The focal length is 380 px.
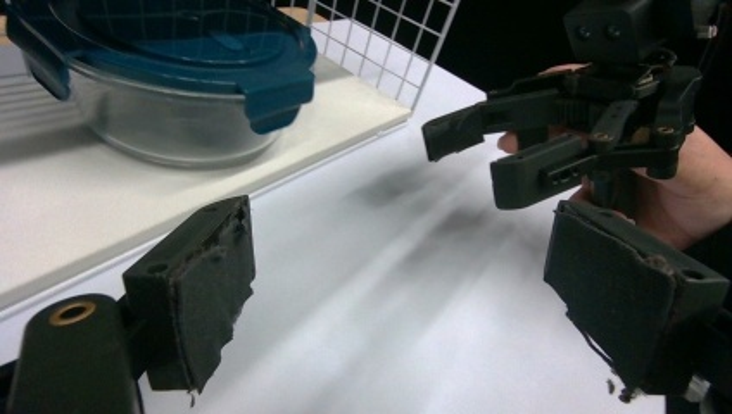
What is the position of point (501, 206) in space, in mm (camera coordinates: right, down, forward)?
(61, -1, 168)

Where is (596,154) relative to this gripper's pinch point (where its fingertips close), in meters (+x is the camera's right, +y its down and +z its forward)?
(0.093, -0.031, 0.053)

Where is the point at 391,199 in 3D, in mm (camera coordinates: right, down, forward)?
(19, -6, 288)

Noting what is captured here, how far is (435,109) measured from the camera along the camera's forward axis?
433mm

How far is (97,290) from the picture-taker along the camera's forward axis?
0.565 feet

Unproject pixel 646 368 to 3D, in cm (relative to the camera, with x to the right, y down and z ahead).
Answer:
(5.0, 2.9, 6.7)

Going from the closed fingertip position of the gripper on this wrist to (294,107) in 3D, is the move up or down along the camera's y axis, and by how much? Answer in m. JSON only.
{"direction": "up", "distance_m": 0.066}

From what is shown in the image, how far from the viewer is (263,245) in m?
0.220

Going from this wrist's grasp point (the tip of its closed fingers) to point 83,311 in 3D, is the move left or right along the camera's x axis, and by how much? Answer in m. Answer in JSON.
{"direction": "left", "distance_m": 0.056}

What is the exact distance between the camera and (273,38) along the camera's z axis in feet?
0.789

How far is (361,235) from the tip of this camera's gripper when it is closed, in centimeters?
13.8

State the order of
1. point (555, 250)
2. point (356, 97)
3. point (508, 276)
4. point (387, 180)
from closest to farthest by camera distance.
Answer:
point (555, 250) < point (508, 276) < point (387, 180) < point (356, 97)

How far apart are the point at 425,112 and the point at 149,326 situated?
1.278ft

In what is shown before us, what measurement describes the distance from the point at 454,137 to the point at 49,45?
21.5 centimetres

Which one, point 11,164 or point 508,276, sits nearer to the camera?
point 11,164

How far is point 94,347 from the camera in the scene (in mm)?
53

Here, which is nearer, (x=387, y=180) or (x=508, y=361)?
(x=508, y=361)

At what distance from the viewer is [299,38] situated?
0.816 feet

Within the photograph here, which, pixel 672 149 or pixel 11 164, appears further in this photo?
pixel 11 164

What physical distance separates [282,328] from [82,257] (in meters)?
0.096

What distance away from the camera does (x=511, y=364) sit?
8.27 inches

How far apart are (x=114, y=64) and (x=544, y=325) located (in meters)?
0.280

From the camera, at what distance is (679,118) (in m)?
0.170

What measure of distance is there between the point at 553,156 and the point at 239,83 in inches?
6.07

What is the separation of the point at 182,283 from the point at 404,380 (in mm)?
150

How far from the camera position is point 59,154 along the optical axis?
0.674 ft

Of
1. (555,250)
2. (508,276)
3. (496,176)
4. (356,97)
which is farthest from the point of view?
(356,97)
